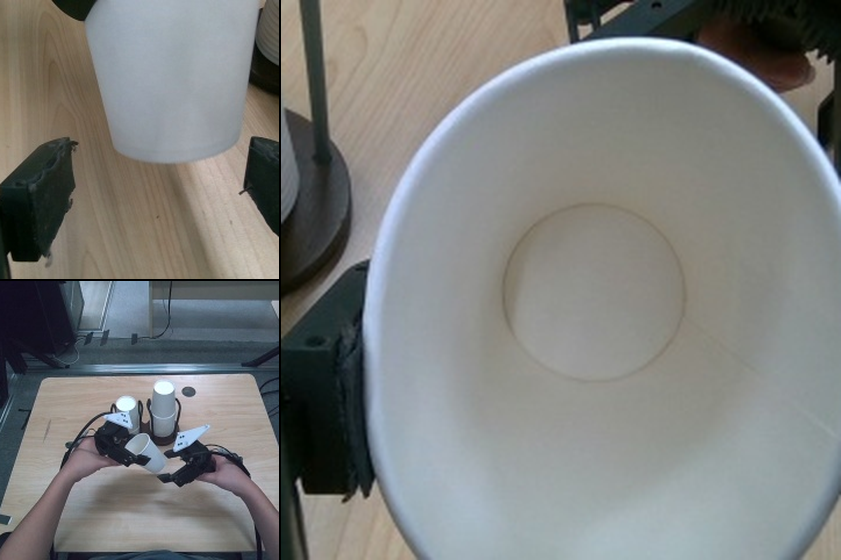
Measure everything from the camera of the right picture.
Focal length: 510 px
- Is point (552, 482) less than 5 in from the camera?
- yes
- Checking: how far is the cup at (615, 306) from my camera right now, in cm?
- Around 13.3 cm.
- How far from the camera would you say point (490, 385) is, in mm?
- Somewhere near 103 mm.
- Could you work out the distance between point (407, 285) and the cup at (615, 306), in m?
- Looks like 0.068 m.
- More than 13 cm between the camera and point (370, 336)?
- no
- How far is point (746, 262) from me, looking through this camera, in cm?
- 9.3 cm, roughly.
